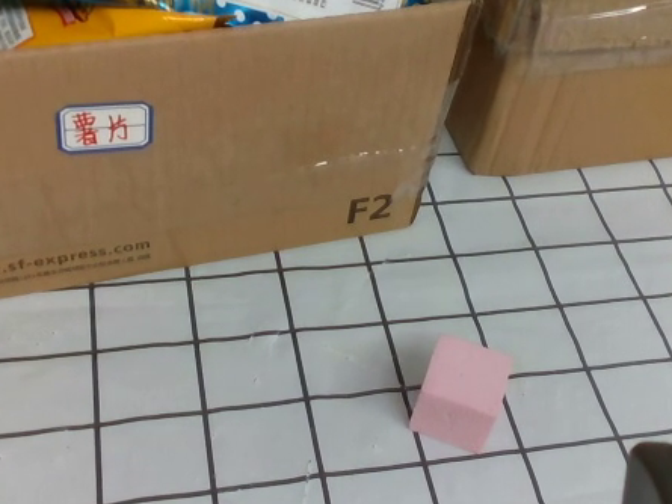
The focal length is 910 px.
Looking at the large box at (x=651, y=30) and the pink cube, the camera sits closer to the pink cube.
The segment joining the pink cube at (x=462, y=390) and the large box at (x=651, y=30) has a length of 0.210 m.
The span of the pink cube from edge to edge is 0.035 m.
